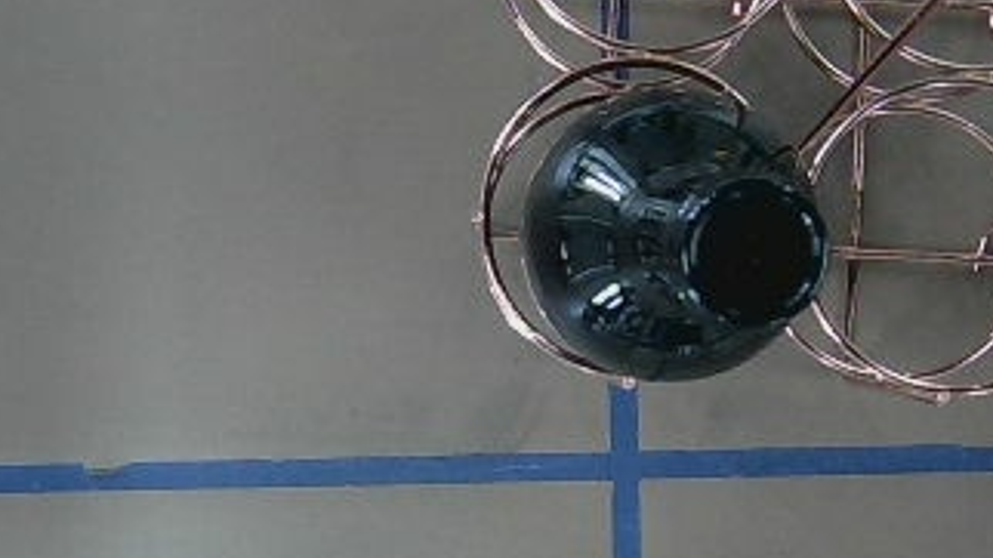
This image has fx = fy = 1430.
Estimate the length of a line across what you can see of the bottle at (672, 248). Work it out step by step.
Physical size ≈ 7.0 cm
Edge pixels: (595, 106), (734, 364)
Size in the image = √((734 − 595)² + (364 − 106)²) = 293 px
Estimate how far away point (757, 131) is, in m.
0.342
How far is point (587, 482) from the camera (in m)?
0.499
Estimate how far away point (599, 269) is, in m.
0.322
